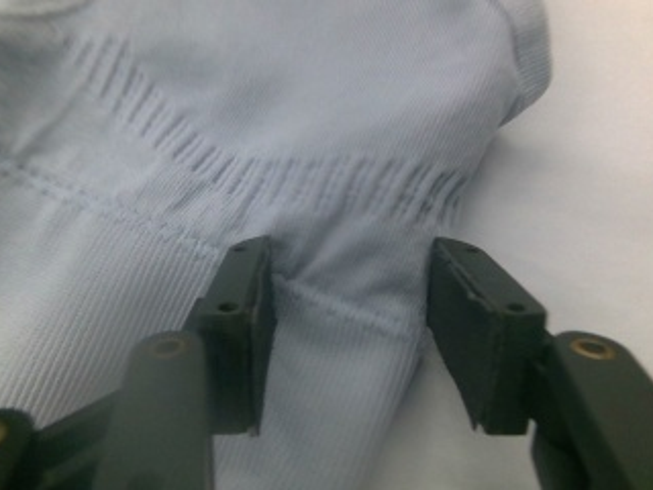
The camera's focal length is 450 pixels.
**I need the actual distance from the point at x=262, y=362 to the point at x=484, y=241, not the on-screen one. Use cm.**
7.8 cm

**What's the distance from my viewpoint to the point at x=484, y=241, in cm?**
12.9 cm

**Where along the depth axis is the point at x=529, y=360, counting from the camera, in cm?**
7.0 cm

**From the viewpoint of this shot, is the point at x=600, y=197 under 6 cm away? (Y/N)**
N

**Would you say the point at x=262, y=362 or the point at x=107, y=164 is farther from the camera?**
The point at x=107, y=164

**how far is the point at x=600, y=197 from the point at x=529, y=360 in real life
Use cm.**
8.9 cm

